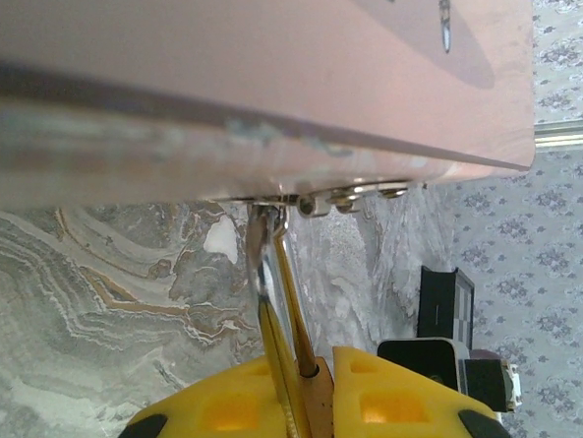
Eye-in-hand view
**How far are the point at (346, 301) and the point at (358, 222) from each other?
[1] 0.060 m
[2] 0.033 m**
[1]

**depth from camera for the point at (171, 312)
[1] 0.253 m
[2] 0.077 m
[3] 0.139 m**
[3]

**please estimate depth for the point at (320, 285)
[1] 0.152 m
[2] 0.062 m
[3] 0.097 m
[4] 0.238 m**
[4]

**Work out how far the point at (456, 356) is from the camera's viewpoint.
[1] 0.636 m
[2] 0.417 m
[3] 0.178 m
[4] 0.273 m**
[3]

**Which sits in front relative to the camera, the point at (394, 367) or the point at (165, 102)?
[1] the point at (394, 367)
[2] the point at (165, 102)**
[2]

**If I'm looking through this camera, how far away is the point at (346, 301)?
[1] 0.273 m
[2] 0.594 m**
[1]

